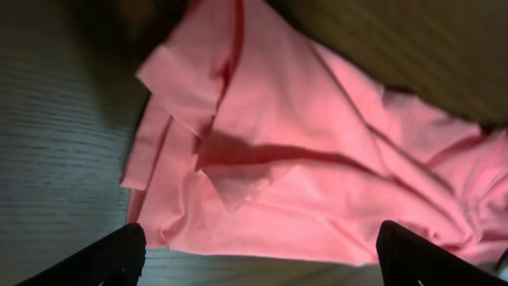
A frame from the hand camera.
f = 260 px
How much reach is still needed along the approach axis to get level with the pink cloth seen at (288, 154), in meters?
About 0.076 meters.
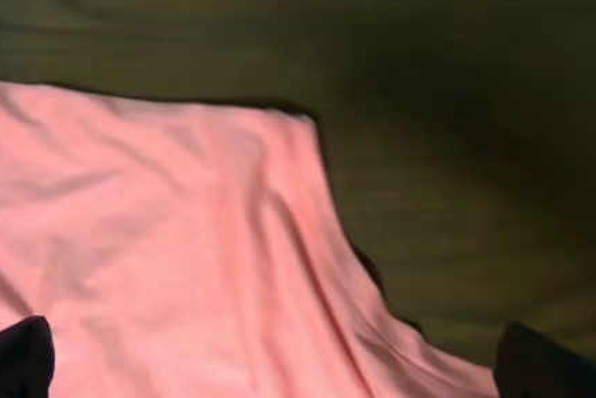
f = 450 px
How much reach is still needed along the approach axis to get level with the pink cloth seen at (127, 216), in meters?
About 0.182 meters.
